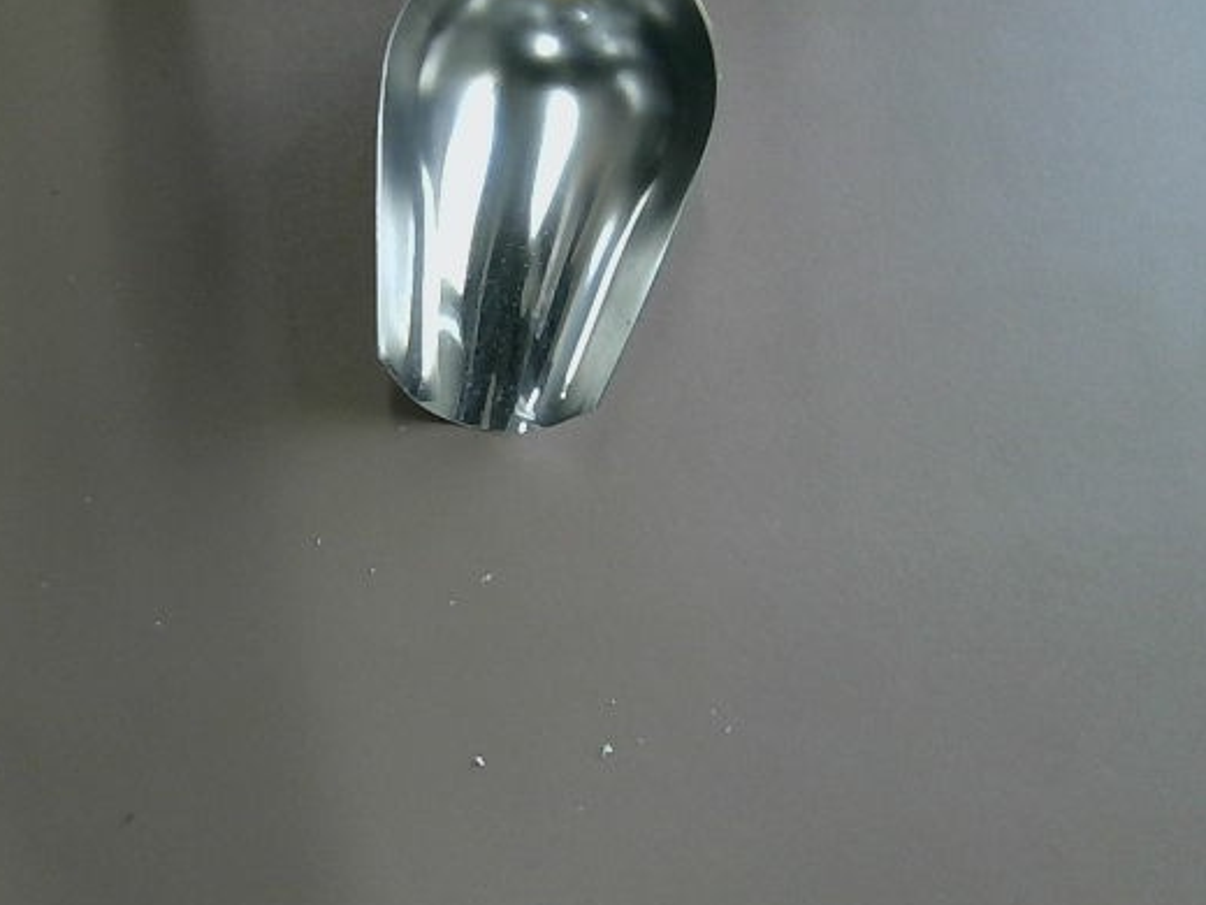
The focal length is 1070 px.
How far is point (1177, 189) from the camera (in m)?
0.359
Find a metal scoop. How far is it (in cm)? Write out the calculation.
Position in the image: (546, 105)
Edges: (378, 142), (700, 150)
Span in the image = √((700 − 378)² + (150 − 142)²) = 322 px
Physical span ≈ 9.4 cm
Distance = focal length × physical span / span in the image = 1070 × 9.4 / 322 = 31.2 cm
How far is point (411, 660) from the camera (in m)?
0.332
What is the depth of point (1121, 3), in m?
0.364
